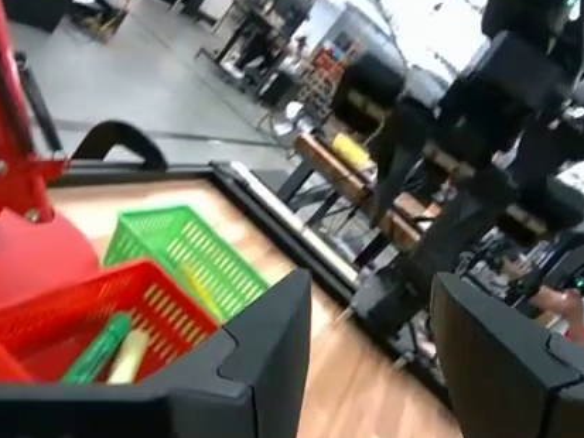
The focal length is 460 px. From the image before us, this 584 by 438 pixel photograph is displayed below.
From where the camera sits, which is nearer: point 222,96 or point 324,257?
point 324,257

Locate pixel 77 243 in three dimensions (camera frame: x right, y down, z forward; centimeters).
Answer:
(-17.5, 2.0, 39.4)

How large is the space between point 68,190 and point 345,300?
410 mm

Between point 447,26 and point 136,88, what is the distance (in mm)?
3165

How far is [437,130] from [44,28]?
3685 mm

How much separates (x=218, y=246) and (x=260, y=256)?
18.0cm

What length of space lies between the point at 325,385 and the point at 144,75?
3943mm

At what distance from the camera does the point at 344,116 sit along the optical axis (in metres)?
0.34

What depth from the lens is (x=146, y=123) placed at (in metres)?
3.20

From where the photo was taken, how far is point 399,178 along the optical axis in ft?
1.00

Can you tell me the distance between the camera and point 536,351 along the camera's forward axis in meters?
0.07

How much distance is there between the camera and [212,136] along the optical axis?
3.91m

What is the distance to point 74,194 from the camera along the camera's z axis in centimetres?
49.6

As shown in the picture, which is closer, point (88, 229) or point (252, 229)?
point (88, 229)

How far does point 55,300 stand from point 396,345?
49.7cm

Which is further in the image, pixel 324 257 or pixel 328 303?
pixel 324 257

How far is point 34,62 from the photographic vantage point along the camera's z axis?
2.83 m

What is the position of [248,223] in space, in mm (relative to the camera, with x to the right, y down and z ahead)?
(-66, 8, 728)

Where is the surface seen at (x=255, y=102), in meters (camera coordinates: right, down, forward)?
(-0.406, -1.335, 5.297)

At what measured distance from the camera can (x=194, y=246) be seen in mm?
500

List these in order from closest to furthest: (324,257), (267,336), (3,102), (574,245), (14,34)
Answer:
(267,336), (3,102), (324,257), (574,245), (14,34)

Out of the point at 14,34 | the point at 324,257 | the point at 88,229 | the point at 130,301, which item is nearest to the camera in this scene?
the point at 130,301

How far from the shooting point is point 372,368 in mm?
623
